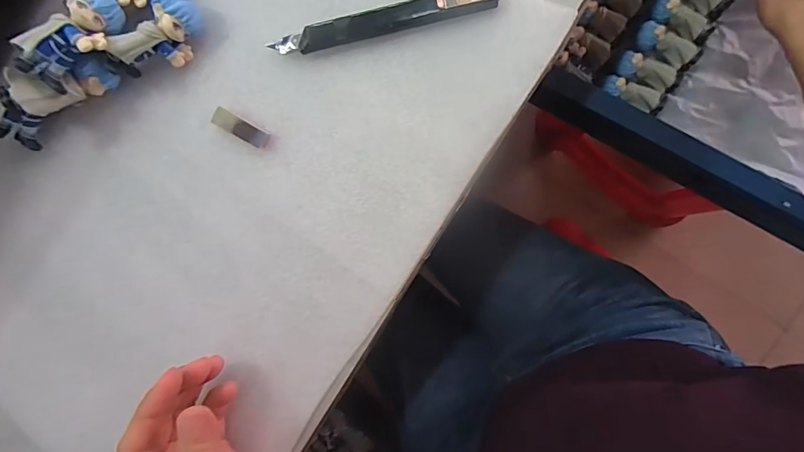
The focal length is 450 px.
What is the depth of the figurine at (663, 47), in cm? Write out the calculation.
Endpoints: (638, 31), (693, 58)
Physical size ≈ 6.0 cm
Apparent size = sqrt((693 - 638)^2 + (58 - 31)^2) = 61 px
Distance = focal length * physical size / apparent size = 450 * 6.0 / 61 = 44.3 cm
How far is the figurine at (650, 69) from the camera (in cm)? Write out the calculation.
Endpoints: (619, 60), (674, 83)
Physical size ≈ 5.8 cm
Apparent size = sqrt((674 - 619)^2 + (83 - 60)^2) = 60 px
Distance = focal length * physical size / apparent size = 450 * 5.8 / 60 = 43.5 cm
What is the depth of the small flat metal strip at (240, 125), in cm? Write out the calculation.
Endpoints: (213, 113), (268, 143)
Physical size ≈ 3.9 cm
Apparent size = sqrt((268 - 213)^2 + (143 - 113)^2) = 63 px
Distance = focal length * physical size / apparent size = 450 * 3.9 / 63 = 27.9 cm
